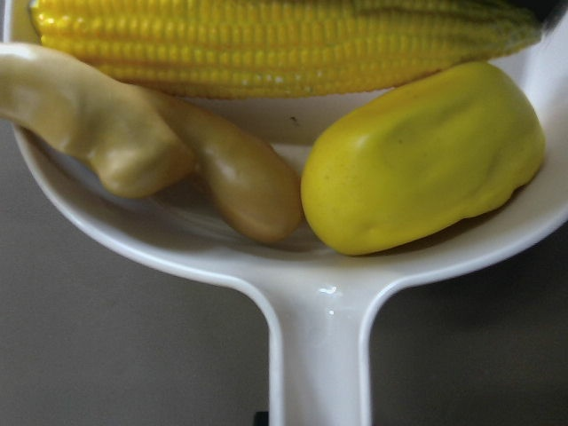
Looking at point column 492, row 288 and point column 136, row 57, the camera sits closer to point column 136, row 57.
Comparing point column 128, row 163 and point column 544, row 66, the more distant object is point column 544, row 66.
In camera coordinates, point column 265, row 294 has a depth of 6 inches.
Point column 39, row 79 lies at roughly 5 inches from the camera.
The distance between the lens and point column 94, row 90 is 5 inches.
